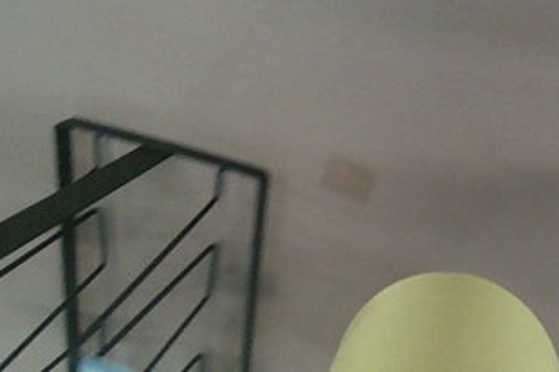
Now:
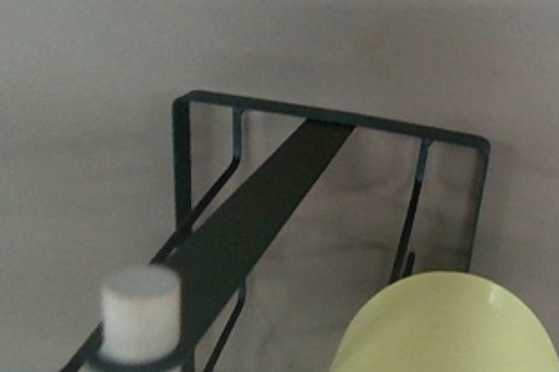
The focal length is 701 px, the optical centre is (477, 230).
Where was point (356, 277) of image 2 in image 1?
[183, 257]
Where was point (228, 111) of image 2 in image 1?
[94, 133]
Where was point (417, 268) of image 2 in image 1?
[224, 255]
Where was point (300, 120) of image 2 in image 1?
[135, 146]
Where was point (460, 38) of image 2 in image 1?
[245, 101]
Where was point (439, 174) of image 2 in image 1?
[235, 191]
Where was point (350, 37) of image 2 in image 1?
[173, 92]
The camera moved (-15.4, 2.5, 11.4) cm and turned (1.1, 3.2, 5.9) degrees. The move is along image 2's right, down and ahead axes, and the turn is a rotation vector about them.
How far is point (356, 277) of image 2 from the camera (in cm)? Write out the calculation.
Match in image 1: (183, 257)
Lens distortion: small
Without the rotation = (183, 257) rotated by (-1.1, -3.2, -5.9) degrees = (141, 304)
Shift in x = 141 - 356 = -215 px
Pixels from centre = 141 - 477 = -336 px
Depth = (focal length * move right - pixels from centre * move ahead) / shift = (701 * (-15.4) - (-336) * 11.4) / (-215) = (-10795.4 - (-3830.4)) / (-215) = -6965 / (-215) = 32.4 cm
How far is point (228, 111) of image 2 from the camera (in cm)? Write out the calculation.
Match in image 1: (94, 133)
Lens distortion: small
Without the rotation = (94, 133) rotated by (-1.1, -3.2, -5.9) degrees = (35, 187)
Shift in x = 35 - 228 = -193 px
Pixels from centre = 35 - 477 = -442 px
Depth = (focal length * move right - pixels from centre * move ahead) / shift = (701 * (-15.4) - (-442) * 11.4) / (-193) = (-10795.4 - (-5038.8)) / (-193) = -5756.6 / (-193) = 29.8 cm
